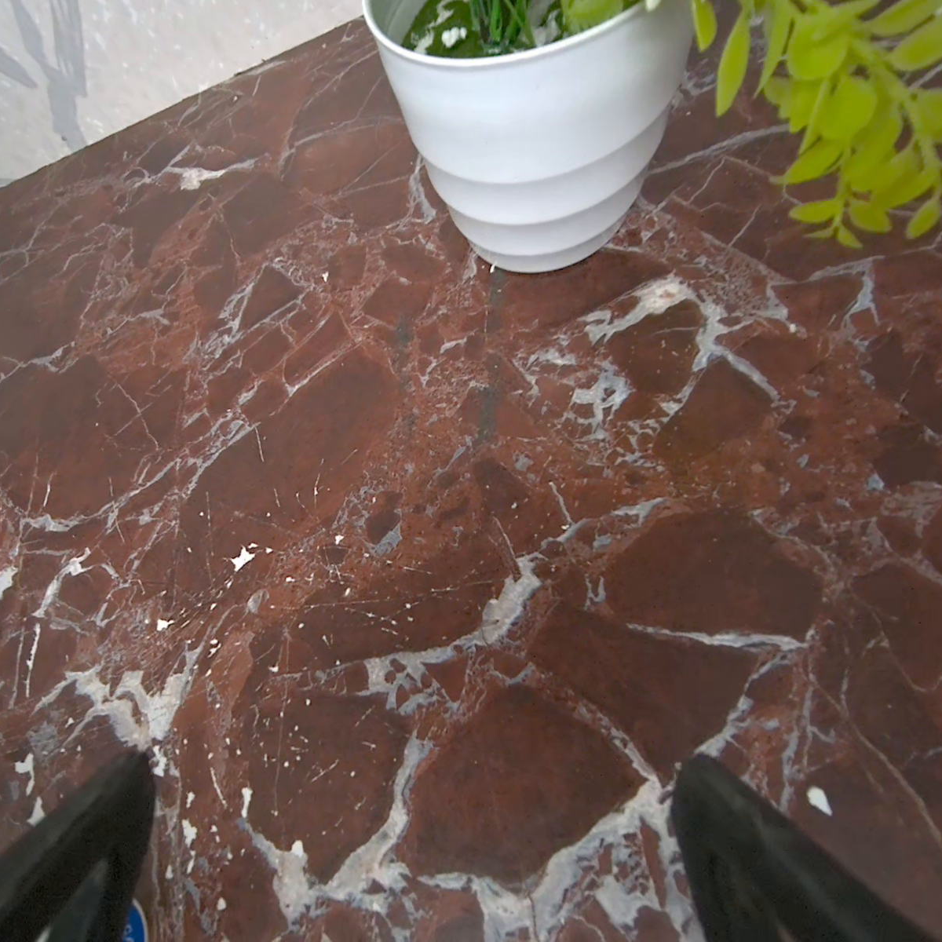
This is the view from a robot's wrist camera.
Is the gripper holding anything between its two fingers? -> No, there is nothing held between the fingers.
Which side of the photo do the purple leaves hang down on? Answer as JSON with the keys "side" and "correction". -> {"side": "right", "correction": "The hanging leaves are yellow-green, not purple."}
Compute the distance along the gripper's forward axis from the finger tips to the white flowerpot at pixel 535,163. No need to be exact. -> 0.17 m
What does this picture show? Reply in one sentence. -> A ridged white pot holding a green plant stands on a reddish-brown, marble-patterned surface with pale veins, with two dark gripper fingers at the lower edge.
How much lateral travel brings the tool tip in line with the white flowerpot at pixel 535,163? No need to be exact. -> Right by 0.05 m
